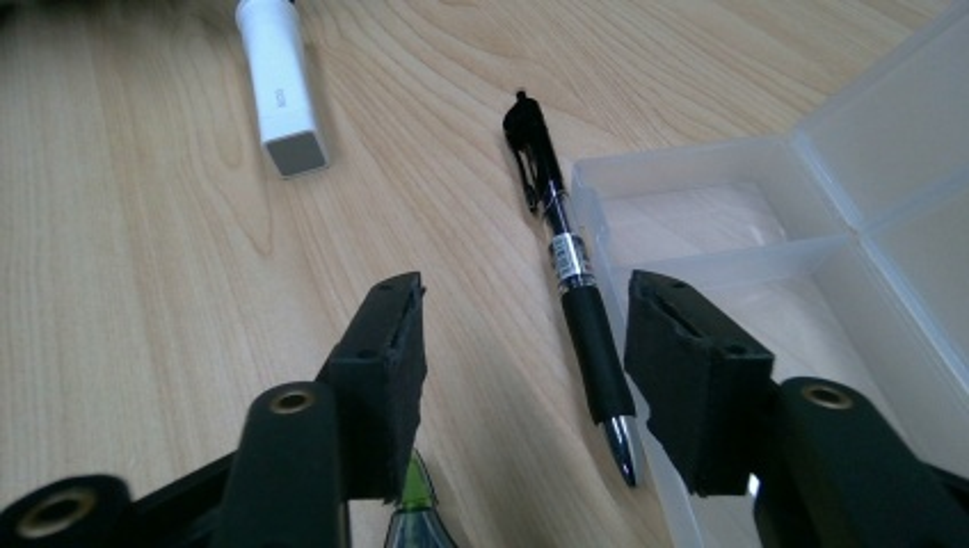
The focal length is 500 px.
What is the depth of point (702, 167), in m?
0.174
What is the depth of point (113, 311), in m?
0.158
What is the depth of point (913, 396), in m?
0.133
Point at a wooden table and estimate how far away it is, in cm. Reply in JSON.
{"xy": [138, 284], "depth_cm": 16.3}
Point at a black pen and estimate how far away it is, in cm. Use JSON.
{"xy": [572, 284], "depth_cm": 14.5}
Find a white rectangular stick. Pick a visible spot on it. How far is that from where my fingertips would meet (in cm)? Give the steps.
Where the fingertips would meet: pixel (523, 302), depth ≈ 11.2 cm
White rectangular stick: pixel (277, 87), depth ≈ 18.3 cm
Ahead = object depth - fingertip depth = 18.3 - 11.2 = 7.1 cm
Right of the fingertips ≈ -8.5 cm
Down from the fingertips ≈ -7.6 cm
Straight-line distance = √(ahead² + right² + down²) = √(7.1² + (-8.5)² + (-7.6)²) = 13.4 cm
